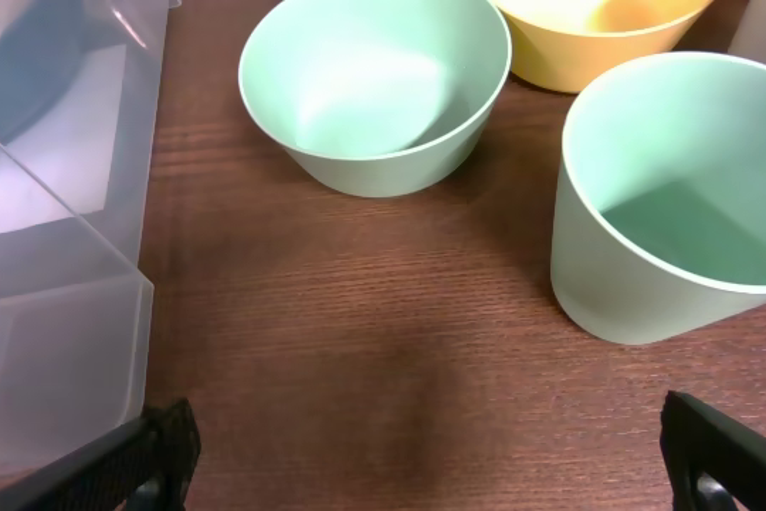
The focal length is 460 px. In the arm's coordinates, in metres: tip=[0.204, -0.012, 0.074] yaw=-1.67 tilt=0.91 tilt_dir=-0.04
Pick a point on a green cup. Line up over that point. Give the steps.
Green cup: at (715, 217)
Where the gripper would land: (434, 453)
Gap right in the picture ≈ 0.105 m
Gap up in the picture ≈ 0.077 m
Picture right, in the arm's axes = (cos(yaw), sin(yaw)) = (cos(-1.67), sin(-1.67)) = (-0.099, -0.995)
Picture up, in the arm's axes = (-sin(yaw), cos(yaw)) = (0.995, -0.099)
Move = gap right × picture right + gap up × picture up = 0.105 × (-0.099, -0.995) + 0.077 × (0.995, -0.099) = (0.066, -0.112) m
New position = tip + move = (0.204, -0.012) + (0.066, -0.112) = (0.270, -0.124) m
Length of the move = √(0.066² + (-0.112)²) = 0.130 m
Lined up to begin with (within 0.02 m)? 0.130 ≥ 0.02, so no
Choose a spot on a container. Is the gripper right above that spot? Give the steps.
Container: at (34, 366)
Where the gripper would land: (434, 453)
Gap right in the picture ≈ -0.132 m
Gap up in the picture ≈ 0.023 m
Picture right, in the arm's axes = (cos(yaw), sin(yaw)) = (cos(-1.67), sin(-1.67)) = (-0.099, -0.995)
Picture up, in the arm's axes = (-sin(yaw), cos(yaw)) = (0.995, -0.099)
Move = gap right × picture right + gap up × picture up = -0.132 × (-0.099, -0.995) + 0.023 × (0.995, -0.099) = (0.036, 0.129) m
New position = tip + move = (0.204, -0.012) + (0.036, 0.129) = (0.240, 0.117) m
Length of the move = √(0.036² + 0.129²) = 0.134 m
Lined up (within 0.02 m)? 0.134 ≥ 0.02, so no
